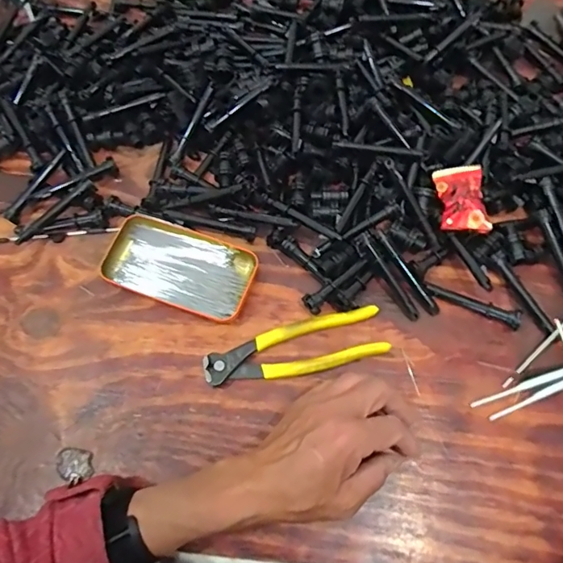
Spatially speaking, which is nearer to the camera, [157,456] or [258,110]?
[157,456]

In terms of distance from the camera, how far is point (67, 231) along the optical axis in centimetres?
51.1

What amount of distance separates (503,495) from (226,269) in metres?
0.315

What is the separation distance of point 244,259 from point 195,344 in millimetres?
97

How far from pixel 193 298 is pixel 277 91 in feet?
0.819

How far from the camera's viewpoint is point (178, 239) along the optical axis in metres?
0.493

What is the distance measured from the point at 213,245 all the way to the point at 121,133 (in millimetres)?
177

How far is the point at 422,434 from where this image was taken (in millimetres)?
414

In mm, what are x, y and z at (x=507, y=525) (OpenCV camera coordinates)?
(182, 196, 389)

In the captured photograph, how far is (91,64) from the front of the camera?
0.571 metres

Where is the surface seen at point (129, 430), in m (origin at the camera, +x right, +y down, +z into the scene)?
(-0.137, 0.134, 0.435)

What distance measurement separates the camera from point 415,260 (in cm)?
47.1

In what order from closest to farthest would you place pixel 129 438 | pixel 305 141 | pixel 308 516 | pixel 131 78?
pixel 308 516, pixel 129 438, pixel 305 141, pixel 131 78

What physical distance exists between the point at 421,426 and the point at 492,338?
111 millimetres

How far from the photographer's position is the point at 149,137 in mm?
545

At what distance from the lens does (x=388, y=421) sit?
0.370 m

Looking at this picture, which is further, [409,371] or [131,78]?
[131,78]

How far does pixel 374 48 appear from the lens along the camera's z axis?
573 mm

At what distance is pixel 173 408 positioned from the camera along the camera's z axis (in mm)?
438

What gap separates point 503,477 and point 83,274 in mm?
434

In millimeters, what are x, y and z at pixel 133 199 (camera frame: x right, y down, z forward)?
(-163, -90, 533)

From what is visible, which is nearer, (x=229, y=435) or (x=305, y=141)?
(x=229, y=435)

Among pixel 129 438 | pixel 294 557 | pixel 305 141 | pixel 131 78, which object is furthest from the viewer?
pixel 131 78
